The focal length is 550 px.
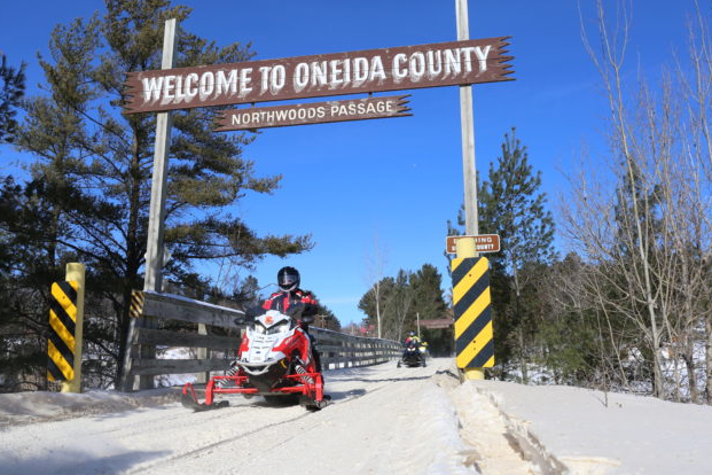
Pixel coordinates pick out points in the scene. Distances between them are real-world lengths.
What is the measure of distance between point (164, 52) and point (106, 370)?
25.3ft

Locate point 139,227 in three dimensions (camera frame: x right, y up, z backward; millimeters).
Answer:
(-5576, 245, -14189)

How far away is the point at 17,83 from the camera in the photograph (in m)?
7.69

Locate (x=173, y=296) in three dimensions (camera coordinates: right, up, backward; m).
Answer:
(-2.65, -0.86, -7.98)

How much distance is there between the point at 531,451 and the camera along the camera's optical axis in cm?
266

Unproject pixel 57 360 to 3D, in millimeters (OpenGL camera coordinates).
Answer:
(-3383, -1401, -6222)

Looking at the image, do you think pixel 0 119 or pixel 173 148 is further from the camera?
pixel 173 148

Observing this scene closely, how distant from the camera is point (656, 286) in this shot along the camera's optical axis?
7.51 metres

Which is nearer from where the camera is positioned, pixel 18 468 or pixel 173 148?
pixel 18 468

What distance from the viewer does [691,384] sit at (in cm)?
682

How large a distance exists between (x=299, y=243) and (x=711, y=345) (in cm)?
1073

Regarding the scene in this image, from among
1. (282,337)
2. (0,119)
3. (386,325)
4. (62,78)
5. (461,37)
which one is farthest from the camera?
(386,325)

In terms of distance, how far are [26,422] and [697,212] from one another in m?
7.51

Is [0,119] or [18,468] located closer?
[18,468]

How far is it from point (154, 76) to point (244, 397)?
20.1ft

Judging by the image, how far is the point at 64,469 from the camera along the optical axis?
10.9 ft

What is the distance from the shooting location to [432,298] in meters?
66.5

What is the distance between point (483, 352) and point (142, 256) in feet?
33.5

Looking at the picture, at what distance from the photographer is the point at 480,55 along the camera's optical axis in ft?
29.5

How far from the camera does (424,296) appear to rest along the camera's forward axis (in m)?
65.7

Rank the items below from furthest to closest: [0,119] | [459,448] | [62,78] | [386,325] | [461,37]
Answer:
[386,325] > [62,78] > [461,37] > [0,119] > [459,448]

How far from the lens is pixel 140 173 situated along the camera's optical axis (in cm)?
1437

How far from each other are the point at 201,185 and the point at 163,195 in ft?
15.1
